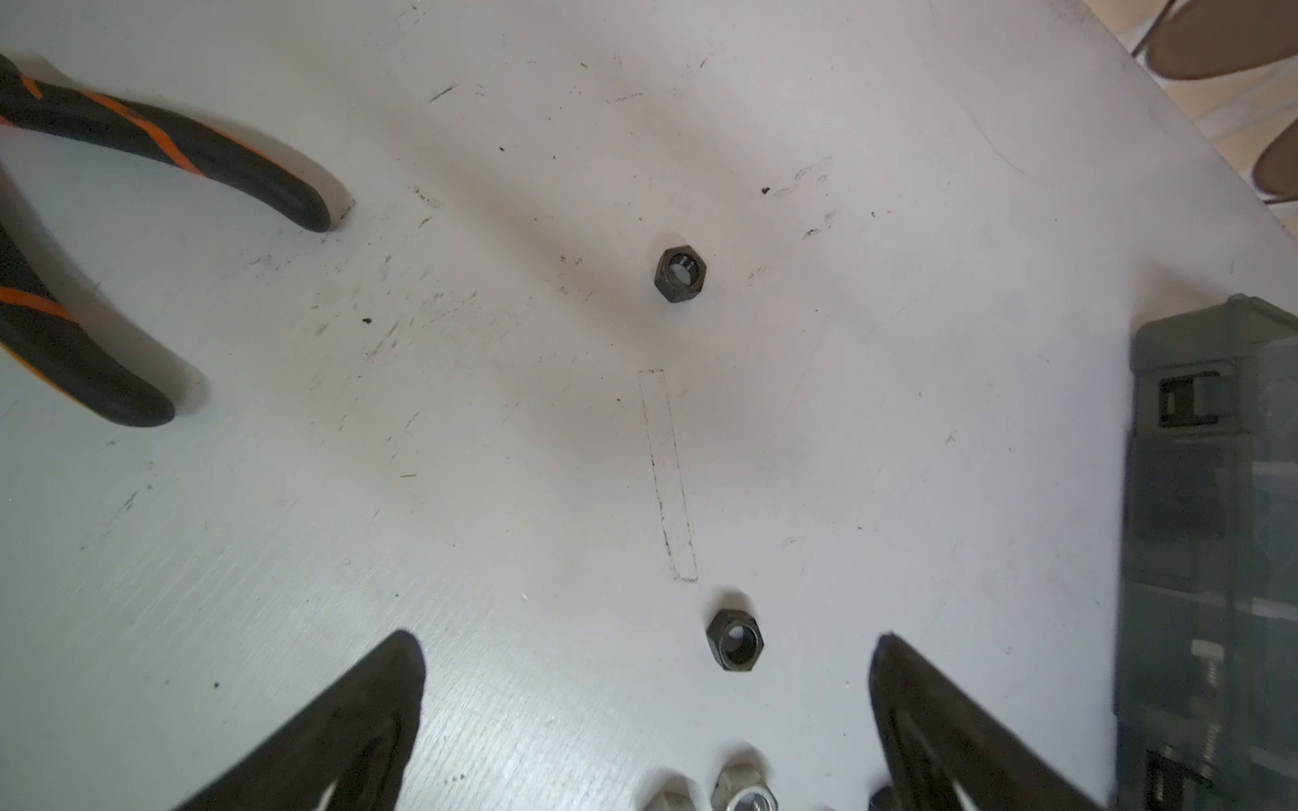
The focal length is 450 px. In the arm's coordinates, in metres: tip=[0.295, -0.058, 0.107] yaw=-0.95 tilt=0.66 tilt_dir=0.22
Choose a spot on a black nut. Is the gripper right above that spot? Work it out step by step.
Black nut: at (737, 643)
Where the gripper would land: (574, 570)
Gap right in the picture ≈ 0.071 m
Gap up in the picture ≈ -0.033 m
Picture right, in the arm's axes = (cos(yaw), sin(yaw)) = (cos(-0.95), sin(-0.95)) = (0.582, -0.813)
Picture up, in the arm's axes = (-sin(yaw), cos(yaw)) = (0.813, 0.582)
Move = gap right × picture right + gap up × picture up = 0.071 × (0.582, -0.813) + (-0.033) × (0.813, 0.582) = (0.014, -0.077) m
Target = tip + move = (0.295, -0.058) + (0.014, -0.077) = (0.309, -0.135) m
Distance to move = √(0.014² + (-0.077)²) = 0.078 m
Lined up (within 0.02 m)? 0.078 ≥ 0.02, so no
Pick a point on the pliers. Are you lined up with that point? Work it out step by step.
Pliers: at (272, 184)
Where the gripper would land: (574, 570)
Gap right in the picture ≈ -0.109 m
Gap up in the picture ≈ 0.132 m
Picture right, in the arm's axes = (cos(yaw), sin(yaw)) = (cos(-0.95), sin(-0.95)) = (0.582, -0.813)
Picture up, in the arm's axes = (-sin(yaw), cos(yaw)) = (0.813, 0.582)
Move = gap right × picture right + gap up × picture up = -0.109 × (0.582, -0.813) + 0.132 × (0.813, 0.582) = (0.044, 0.165) m
Target = tip + move = (0.295, -0.058) + (0.044, 0.165) = (0.339, 0.107) m
Distance to move = √(0.044² + 0.165²) = 0.171 m
Lined up (within 0.02 m)? 0.171 ≥ 0.02, so no
